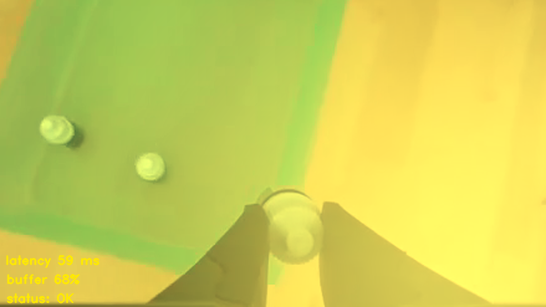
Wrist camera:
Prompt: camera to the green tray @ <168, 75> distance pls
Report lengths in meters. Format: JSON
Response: {"estimate_m": 0.308}

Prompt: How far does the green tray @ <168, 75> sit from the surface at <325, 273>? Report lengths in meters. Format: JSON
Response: {"estimate_m": 0.251}

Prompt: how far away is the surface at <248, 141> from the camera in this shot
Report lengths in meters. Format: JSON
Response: {"estimate_m": 0.312}

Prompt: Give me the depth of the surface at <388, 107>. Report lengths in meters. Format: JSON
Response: {"estimate_m": 0.341}

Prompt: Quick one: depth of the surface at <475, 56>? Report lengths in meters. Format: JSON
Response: {"estimate_m": 0.365}

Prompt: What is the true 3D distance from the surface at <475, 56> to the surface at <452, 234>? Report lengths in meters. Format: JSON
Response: {"estimate_m": 0.160}

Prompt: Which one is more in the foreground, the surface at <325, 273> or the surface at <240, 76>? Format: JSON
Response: {"estimate": "surface at <325, 273>"}

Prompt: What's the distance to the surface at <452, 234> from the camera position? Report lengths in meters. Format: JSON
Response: {"estimate_m": 0.335}

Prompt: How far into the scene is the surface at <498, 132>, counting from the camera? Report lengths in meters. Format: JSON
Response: {"estimate_m": 0.358}

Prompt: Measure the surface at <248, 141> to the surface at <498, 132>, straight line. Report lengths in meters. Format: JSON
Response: {"estimate_m": 0.221}

